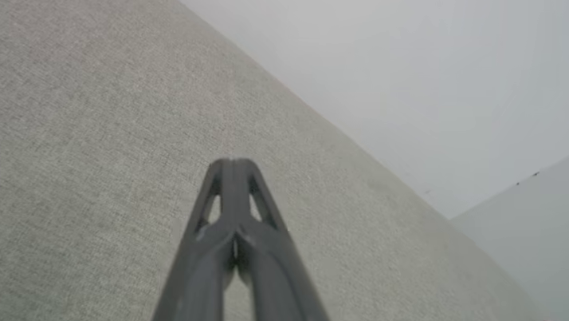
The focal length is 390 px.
How far is it from point 81,186 over to point 519,88 (mm)? 700
the depth at point 81,186 (mm)? 182
Estimate the depth separation of point 496,172 relative to point 385,108. Report lengths in mm. 119
